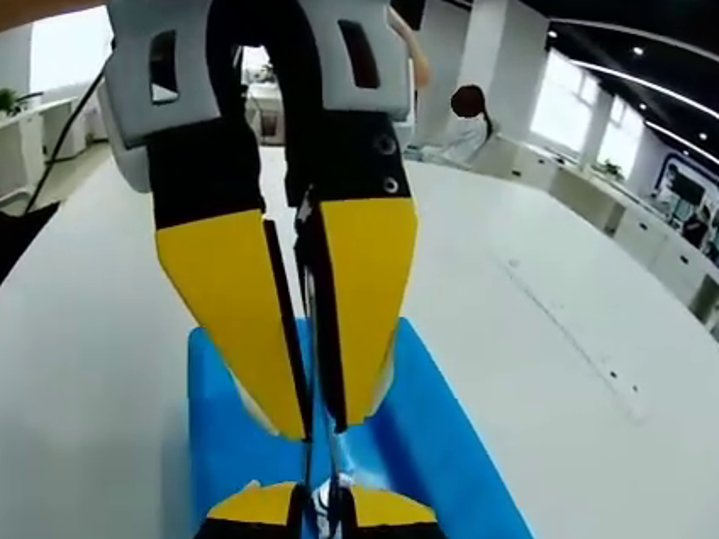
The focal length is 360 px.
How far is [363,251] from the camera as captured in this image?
7.2cm

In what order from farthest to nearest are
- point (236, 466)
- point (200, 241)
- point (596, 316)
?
point (596, 316) > point (236, 466) > point (200, 241)

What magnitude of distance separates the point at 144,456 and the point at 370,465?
12.3 centimetres

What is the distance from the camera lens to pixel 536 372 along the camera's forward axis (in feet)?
0.899

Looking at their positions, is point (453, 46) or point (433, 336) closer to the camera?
point (433, 336)

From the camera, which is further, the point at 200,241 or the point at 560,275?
the point at 560,275

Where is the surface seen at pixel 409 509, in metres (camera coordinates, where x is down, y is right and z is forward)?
(0.061, 0.015, 0.078)

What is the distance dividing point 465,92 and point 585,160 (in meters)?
3.680

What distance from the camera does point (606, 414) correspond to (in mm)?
244

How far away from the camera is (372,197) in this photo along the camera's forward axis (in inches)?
2.94

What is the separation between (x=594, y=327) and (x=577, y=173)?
2.848 metres

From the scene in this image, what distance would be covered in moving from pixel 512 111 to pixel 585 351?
4338mm

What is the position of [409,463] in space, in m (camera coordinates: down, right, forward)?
(0.104, 0.029, 0.174)

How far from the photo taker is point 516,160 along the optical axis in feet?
11.290

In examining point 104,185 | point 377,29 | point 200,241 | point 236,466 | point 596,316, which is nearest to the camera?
point 200,241

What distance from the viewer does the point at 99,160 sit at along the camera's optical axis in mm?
2869

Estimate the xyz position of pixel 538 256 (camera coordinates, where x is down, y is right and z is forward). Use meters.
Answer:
(-0.028, 0.274, 0.505)

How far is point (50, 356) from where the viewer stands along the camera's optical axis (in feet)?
0.581

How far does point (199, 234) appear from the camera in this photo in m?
0.063

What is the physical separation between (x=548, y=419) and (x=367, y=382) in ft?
0.759

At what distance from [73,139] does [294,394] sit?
4.324 metres

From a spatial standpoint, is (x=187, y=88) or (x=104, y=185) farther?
(x=104, y=185)

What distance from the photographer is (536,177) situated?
2.925 meters
